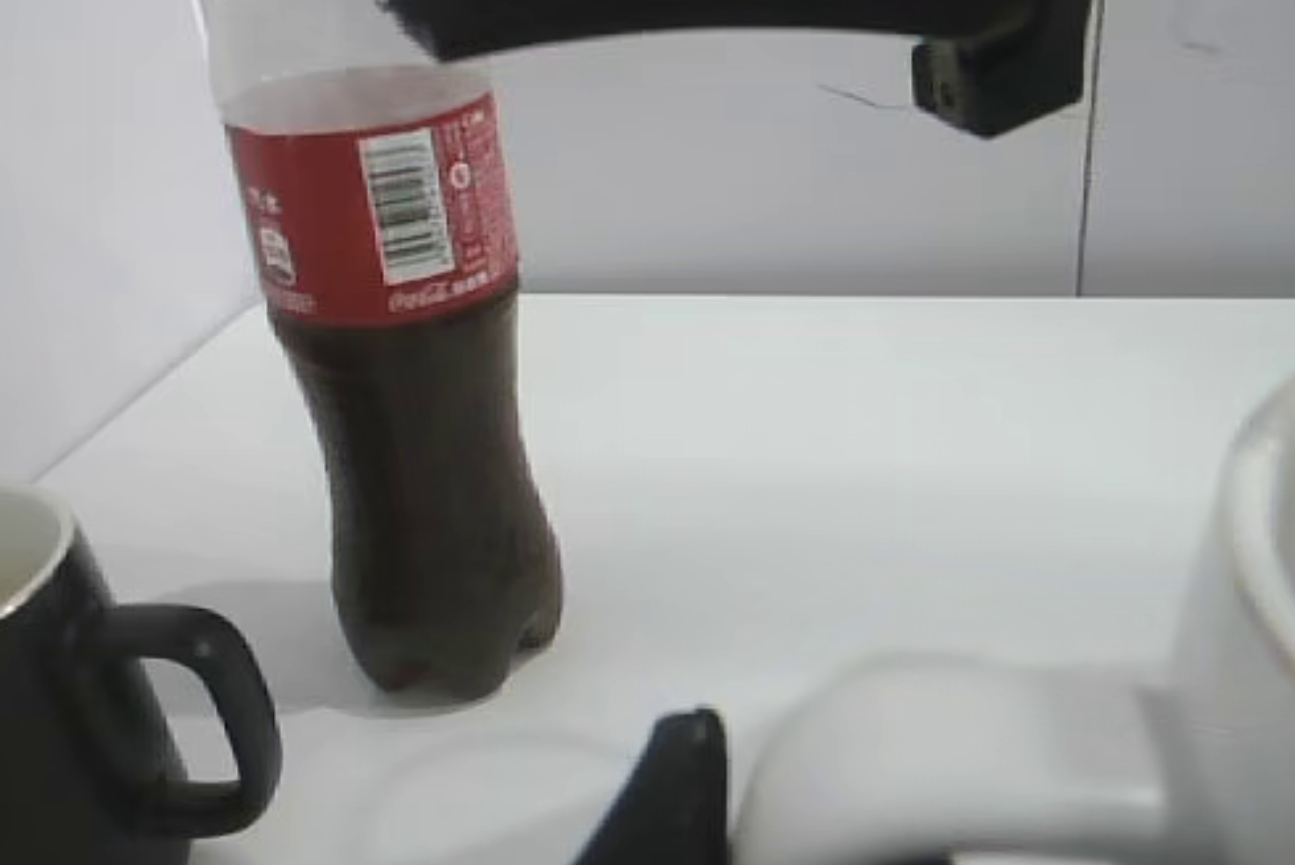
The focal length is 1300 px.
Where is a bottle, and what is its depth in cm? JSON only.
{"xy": [366, 146], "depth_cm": 28.0}
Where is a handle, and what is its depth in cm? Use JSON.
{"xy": [194, 638], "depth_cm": 26.1}
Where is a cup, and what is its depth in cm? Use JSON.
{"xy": [43, 810], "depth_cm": 25.7}
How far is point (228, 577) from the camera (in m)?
0.413
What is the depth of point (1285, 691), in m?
0.070
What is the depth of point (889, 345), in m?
0.547
